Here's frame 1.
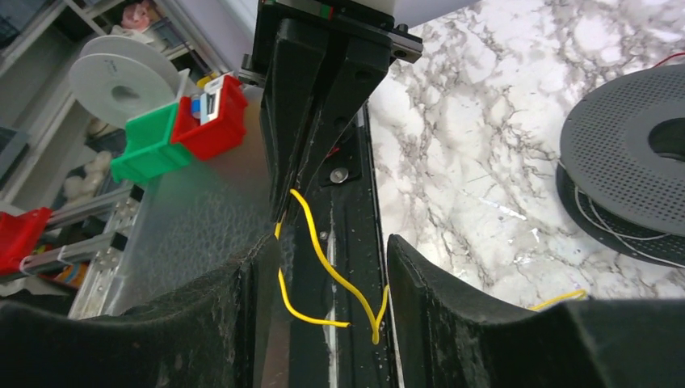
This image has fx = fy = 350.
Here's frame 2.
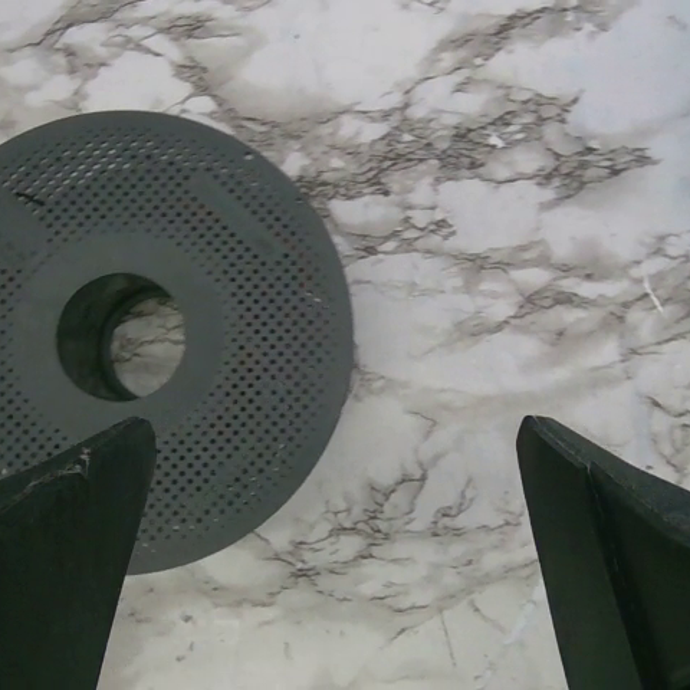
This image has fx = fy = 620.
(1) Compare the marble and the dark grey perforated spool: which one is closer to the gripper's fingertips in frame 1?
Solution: The dark grey perforated spool
